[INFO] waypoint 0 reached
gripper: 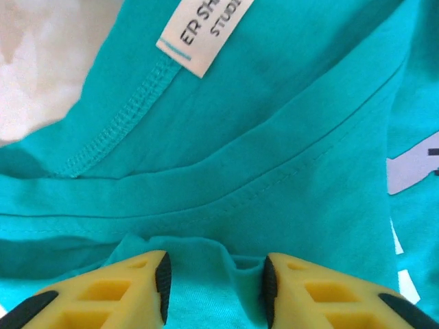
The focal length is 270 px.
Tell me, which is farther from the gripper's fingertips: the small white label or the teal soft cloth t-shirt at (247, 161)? small white label
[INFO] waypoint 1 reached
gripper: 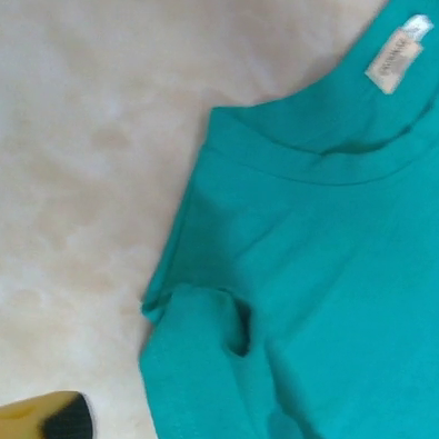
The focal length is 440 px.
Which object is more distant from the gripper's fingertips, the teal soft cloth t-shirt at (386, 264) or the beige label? beige label
